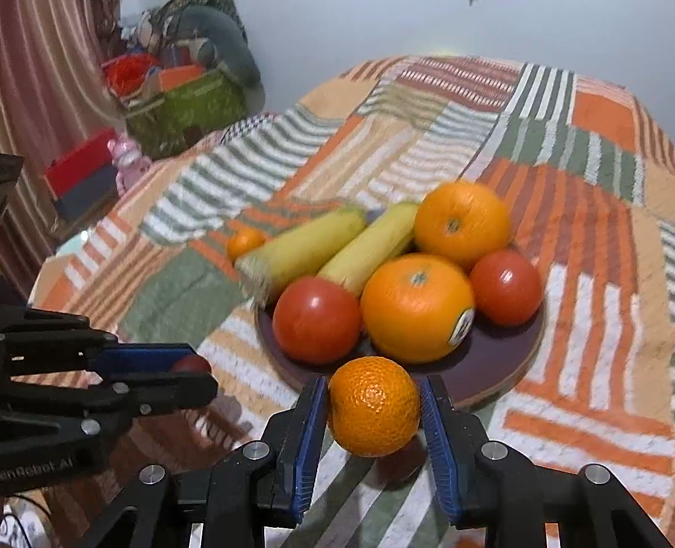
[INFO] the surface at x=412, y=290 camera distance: 17.6 centimeters
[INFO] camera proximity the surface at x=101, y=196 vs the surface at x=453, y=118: the surface at x=453, y=118
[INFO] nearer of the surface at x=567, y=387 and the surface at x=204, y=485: the surface at x=204, y=485
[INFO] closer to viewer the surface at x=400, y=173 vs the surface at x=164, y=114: the surface at x=400, y=173
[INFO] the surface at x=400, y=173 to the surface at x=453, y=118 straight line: 17.1 centimeters
